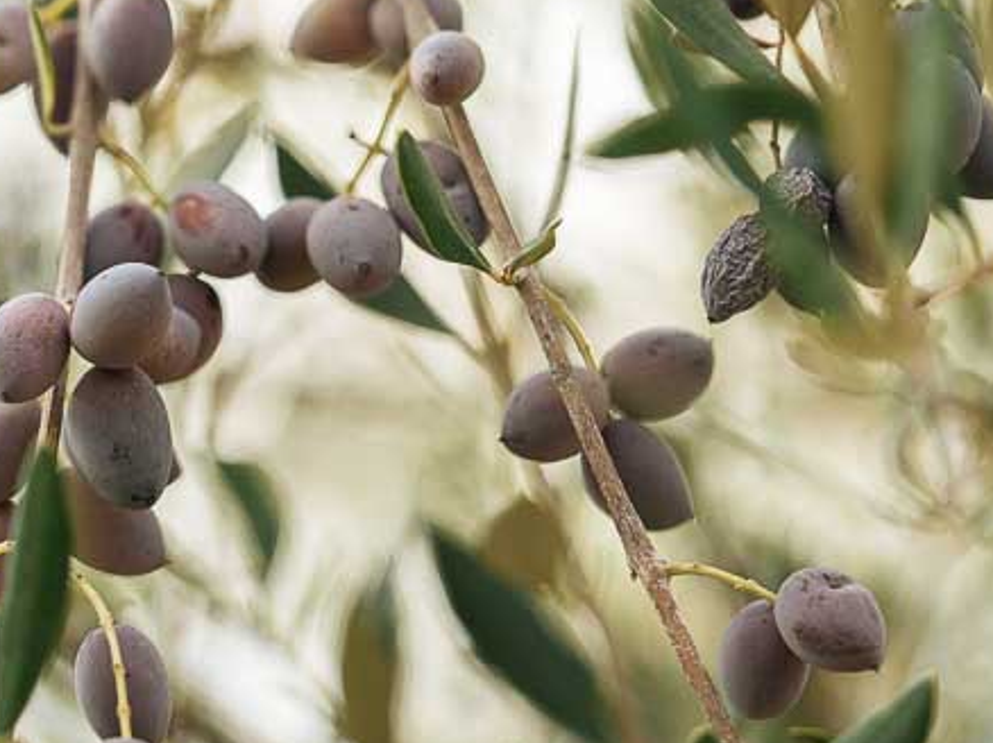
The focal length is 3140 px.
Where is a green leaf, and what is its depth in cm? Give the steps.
Location: (30, 594)
Endpoints: (5, 735), (53, 454)
Size in the image = √((53 - 5)² + (735 - 454)²) = 285 px
True size ≈ 3.4 cm
Depth = focal length × true size / size in the image = 3140 × 3.4 / 285 = 37.5 cm
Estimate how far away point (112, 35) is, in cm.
45.5
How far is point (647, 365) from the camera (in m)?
0.439
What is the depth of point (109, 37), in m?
0.455
